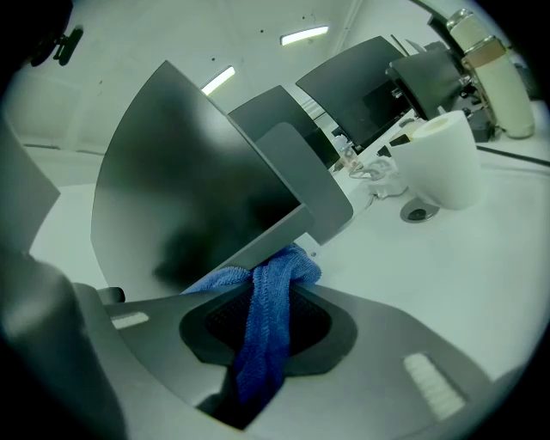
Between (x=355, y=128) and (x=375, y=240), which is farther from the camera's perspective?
(x=355, y=128)

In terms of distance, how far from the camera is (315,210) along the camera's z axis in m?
0.239

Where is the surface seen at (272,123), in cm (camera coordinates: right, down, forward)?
(-0.4, -31.0, 38.2)

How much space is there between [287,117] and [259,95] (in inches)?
5.27

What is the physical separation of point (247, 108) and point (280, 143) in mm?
293

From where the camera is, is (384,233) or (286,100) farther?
(286,100)

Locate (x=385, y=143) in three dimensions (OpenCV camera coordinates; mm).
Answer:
(548, -354, 475)

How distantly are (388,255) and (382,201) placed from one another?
145 mm

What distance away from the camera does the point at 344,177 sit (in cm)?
58.5

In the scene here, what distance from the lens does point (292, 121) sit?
0.389 m

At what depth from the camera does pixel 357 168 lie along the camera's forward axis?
0.501m

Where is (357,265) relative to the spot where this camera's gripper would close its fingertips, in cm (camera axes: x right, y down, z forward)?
(12.6, 1.9, 5.5)

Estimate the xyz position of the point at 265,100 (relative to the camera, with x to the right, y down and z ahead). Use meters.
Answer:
(-0.029, -0.403, 0.369)

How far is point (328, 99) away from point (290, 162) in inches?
16.80

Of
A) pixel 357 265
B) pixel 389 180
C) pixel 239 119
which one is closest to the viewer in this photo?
pixel 357 265

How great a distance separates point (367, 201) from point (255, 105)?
460 millimetres

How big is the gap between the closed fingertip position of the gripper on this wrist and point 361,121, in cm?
59.3

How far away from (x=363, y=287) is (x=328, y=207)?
150 millimetres

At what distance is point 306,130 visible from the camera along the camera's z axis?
0.398 m

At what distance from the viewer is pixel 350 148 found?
490 millimetres

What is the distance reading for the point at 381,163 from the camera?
0.250 metres

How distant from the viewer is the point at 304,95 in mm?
2379

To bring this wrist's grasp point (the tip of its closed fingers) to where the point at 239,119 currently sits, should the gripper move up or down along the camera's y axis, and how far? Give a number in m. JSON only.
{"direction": "up", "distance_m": 0.376}

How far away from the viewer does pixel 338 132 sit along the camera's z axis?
2.408 meters

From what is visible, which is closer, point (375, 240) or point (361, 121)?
point (375, 240)

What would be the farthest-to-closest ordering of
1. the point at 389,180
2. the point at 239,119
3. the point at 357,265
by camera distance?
the point at 239,119, the point at 389,180, the point at 357,265
